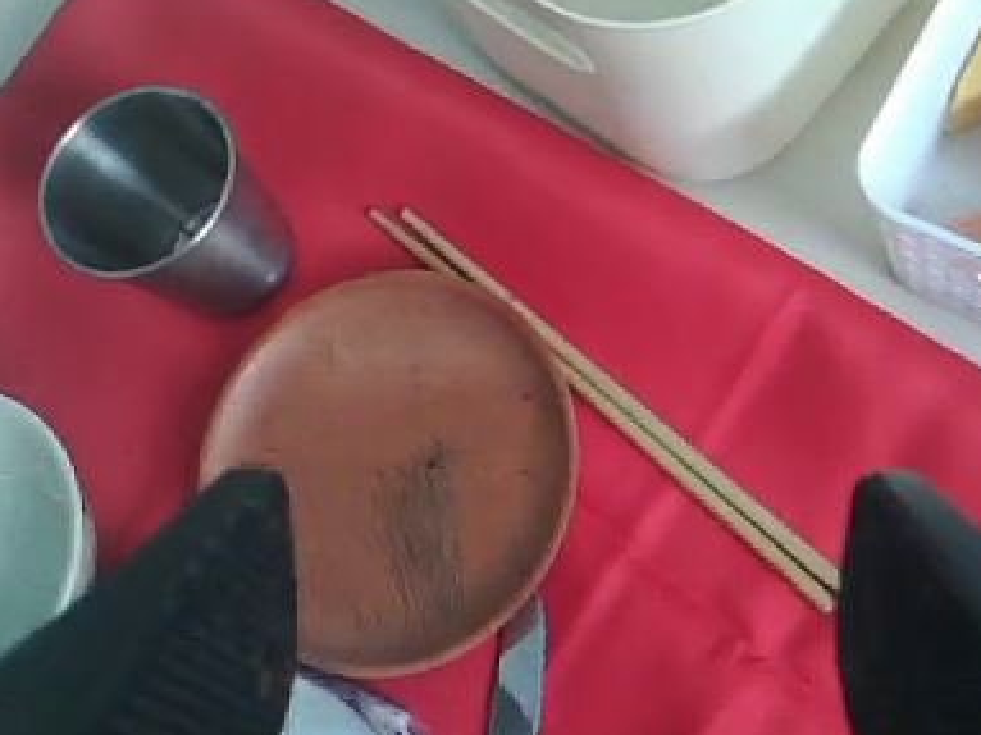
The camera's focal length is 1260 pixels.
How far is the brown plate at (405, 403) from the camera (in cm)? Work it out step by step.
Actual span ≈ 14.9 cm
Edge pixels: (310, 300), (495, 631)
Apparent span = sqrt((495 - 310)^2 + (631 - 300)^2) = 379 px
Depth = focal length * actual span / apparent span = 1260 * 14.9 / 379 = 49.5 cm
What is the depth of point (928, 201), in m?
0.476
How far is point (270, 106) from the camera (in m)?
0.557
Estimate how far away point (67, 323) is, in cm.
54.3
